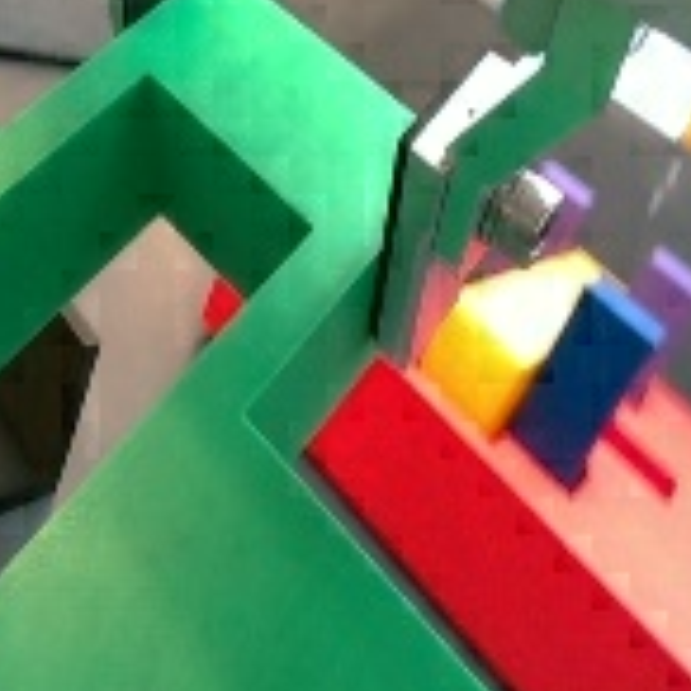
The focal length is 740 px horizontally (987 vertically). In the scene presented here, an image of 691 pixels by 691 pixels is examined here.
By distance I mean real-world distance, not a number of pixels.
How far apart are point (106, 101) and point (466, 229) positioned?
0.06 meters

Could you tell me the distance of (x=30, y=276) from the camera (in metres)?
0.13

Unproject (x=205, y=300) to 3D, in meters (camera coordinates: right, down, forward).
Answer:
(-0.073, -0.018, 0.380)

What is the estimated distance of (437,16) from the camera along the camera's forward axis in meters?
0.62

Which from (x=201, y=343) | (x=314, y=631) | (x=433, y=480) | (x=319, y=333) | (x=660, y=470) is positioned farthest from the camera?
(x=660, y=470)

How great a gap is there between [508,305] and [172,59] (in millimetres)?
230

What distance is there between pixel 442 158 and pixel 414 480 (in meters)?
0.22

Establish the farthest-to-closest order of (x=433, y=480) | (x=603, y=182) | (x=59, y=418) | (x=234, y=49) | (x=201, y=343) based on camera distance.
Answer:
(x=603, y=182) → (x=201, y=343) → (x=433, y=480) → (x=59, y=418) → (x=234, y=49)

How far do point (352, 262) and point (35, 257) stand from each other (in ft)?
0.19

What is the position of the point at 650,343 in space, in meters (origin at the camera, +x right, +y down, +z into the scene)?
(0.112, -0.001, 0.292)

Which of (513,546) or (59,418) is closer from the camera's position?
(59,418)

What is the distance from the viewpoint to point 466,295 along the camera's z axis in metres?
0.32

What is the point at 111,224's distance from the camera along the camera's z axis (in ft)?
0.46

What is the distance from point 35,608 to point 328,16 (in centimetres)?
62.3

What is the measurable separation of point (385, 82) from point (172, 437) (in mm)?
572

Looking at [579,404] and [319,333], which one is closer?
[319,333]

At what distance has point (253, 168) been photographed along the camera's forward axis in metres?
0.12

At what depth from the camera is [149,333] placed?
33.4 cm

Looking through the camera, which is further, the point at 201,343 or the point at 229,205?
the point at 201,343

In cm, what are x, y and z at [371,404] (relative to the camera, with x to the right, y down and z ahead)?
(1.0, 1.9, 31.5)

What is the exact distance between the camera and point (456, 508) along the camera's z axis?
11.84 inches

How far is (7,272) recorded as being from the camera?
0.12 metres

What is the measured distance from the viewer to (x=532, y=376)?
0.31 metres
